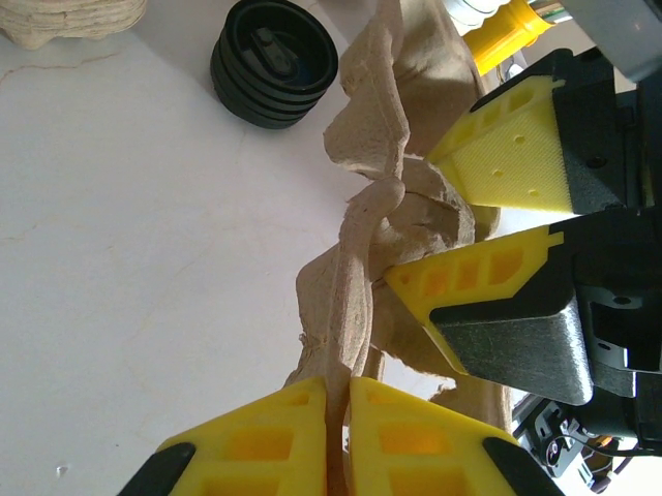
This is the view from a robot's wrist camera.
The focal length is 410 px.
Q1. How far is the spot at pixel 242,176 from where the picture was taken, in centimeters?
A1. 33.1 centimeters

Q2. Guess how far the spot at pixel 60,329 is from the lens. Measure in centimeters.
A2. 23.9 centimeters

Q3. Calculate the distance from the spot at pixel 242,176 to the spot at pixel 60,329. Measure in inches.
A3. 6.5 inches

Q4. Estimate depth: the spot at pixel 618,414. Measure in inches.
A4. 17.0 inches

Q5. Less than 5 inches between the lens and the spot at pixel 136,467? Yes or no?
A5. No

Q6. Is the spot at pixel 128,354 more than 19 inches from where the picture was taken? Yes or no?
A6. No

